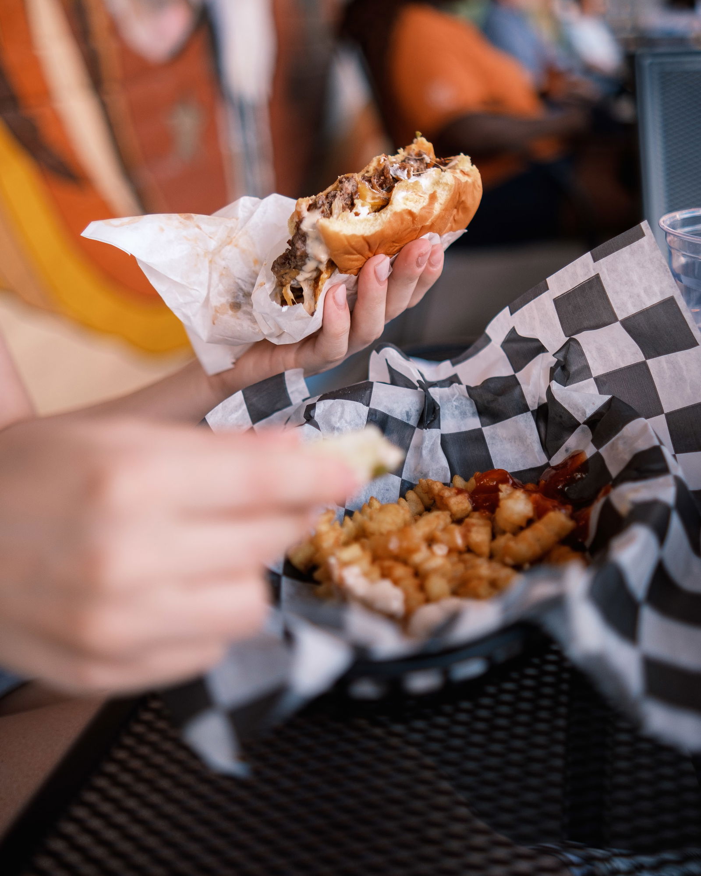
Guess how far the toasted brioche bun located at x=402, y=211 is from the lens. In centimeters, please. -> about 39.7 centimetres
Which one is deeper in the image, the white paper wrapper located at x=222, y=273 or the point at x=66, y=453? -> the white paper wrapper located at x=222, y=273
Which sits in front relative to the camera, the point at x=670, y=385 or the point at x=515, y=740? -> the point at x=515, y=740
Tell me the distance from the camera to the point at x=561, y=292. In centimeters, please. -> about 36.8 centimetres
Give the 3D distance separating the toasted brioche bun located at x=402, y=211 and the white paper wrapper located at x=222, y=273. In centimeters, please. -> about 9.8 centimetres
Q: distance between the point at x=670, y=385 and the point at x=561, y=292, in centimeters? -> about 6.6 centimetres
